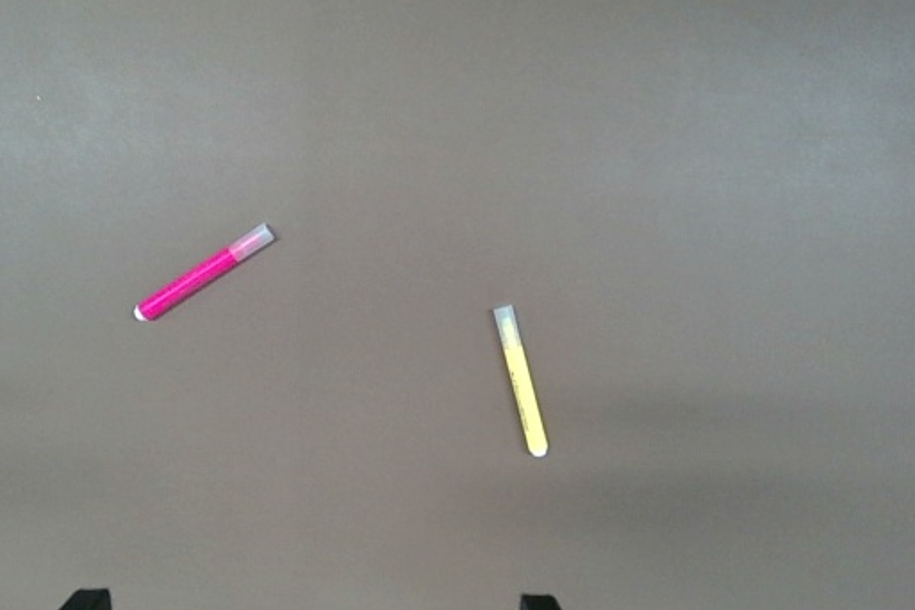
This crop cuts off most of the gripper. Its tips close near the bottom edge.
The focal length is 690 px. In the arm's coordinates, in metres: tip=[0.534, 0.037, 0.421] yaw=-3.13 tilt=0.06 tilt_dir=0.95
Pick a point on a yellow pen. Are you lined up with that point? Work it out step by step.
Yellow pen: pixel (503, 314)
Spot straight below the gripper: (369, 344)
Offset right in the image ≈ 0.114 m
Offset up in the image ≈ 0.025 m
Image right, in the arm's axes = (cos(yaw), sin(yaw)) = (cos(-3.13), sin(-3.13)) = (-1.000, -0.012)
Image up, in the arm's axes = (-sin(yaw), cos(yaw)) = (0.012, -1.000)
Move = offset right × image right + offset up × image up = 0.114 × (-1.000, -0.012) + 0.025 × (0.012, -1.000) = (-0.114, -0.026) m
New position = tip + move = (0.534, 0.037) + (-0.114, -0.026) = (0.420, 0.011) m
Length of the move = √((-0.114)² + (-0.026)²) = 0.117 m
Lined up (within 0.02 m)? 0.117 ≥ 0.02, so no
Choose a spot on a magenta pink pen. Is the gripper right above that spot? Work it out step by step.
Magenta pink pen: pixel (259, 238)
Spot straight below the gripper: (369, 344)
Offset right in the image ≈ -0.089 m
Offset up in the image ≈ 0.090 m
Image right, in the arm's axes = (cos(yaw), sin(yaw)) = (cos(-3.13), sin(-3.13)) = (-1.000, -0.012)
Image up, in the arm's axes = (-sin(yaw), cos(yaw)) = (0.012, -1.000)
Move = offset right × image right + offset up × image up = -0.089 × (-1.000, -0.012) + 0.090 × (0.012, -1.000) = (0.090, -0.089) m
New position = tip + move = (0.534, 0.037) + (0.090, -0.089) = (0.624, -0.052) m
Length of the move = √(0.090² + (-0.089)²) = 0.127 m
Lined up (within 0.02 m)? 0.127 ≥ 0.02, so no
